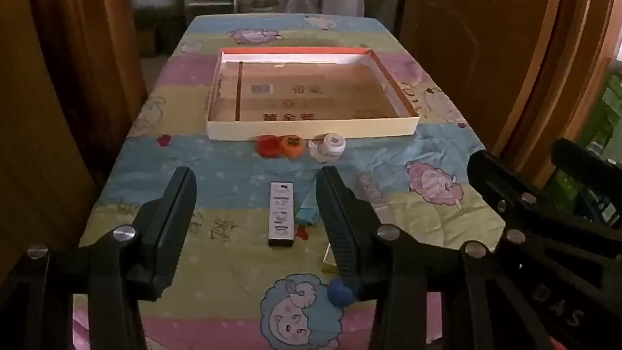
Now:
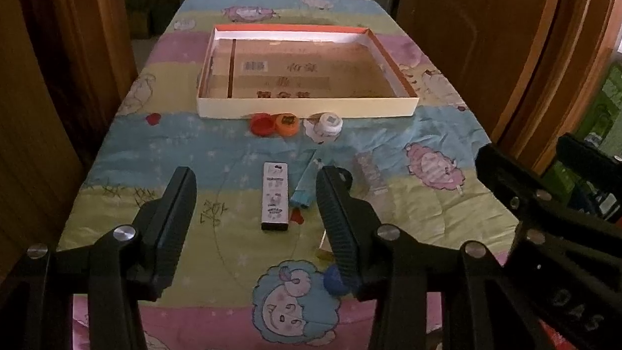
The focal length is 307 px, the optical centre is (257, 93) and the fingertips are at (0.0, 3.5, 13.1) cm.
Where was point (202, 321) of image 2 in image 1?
[214, 332]
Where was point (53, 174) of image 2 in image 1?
[66, 192]
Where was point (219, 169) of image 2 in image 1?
[228, 189]
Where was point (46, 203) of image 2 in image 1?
[59, 220]
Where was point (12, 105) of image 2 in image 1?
[28, 127]
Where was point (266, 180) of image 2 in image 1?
[273, 199]
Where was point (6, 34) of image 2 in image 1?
[21, 56]
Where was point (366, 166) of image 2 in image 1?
[367, 184]
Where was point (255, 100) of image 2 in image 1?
[261, 123]
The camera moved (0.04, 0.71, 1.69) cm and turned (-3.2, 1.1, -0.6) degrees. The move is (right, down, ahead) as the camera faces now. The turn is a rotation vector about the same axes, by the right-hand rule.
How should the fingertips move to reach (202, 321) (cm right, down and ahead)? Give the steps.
Match in image 1: (214, 332)
Lens distortion: too large to triangulate
Estimated depth ~ 19.2 cm
Right of the camera ~ -4.4 cm
Down from the camera ~ 18.2 cm
Offset = (right, down, depth) - fingertips = (-4.4, 18.2, 19.2) - (0.0, 3.5, 13.1) = (-4.4, 14.7, 6.1) cm
Between the fingers? no
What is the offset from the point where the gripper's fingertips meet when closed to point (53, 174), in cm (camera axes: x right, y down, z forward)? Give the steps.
Match in image 1: (66, 192)
Lens distortion: too large to triangulate
Estimated depth ~ 26.0 cm
Right of the camera ~ -21.3 cm
Down from the camera ~ 8.4 cm
Offset = (right, down, depth) - fingertips = (-21.3, 8.4, 26.0) - (0.0, 3.5, 13.1) = (-21.3, 4.9, 12.9) cm
Between the fingers? no
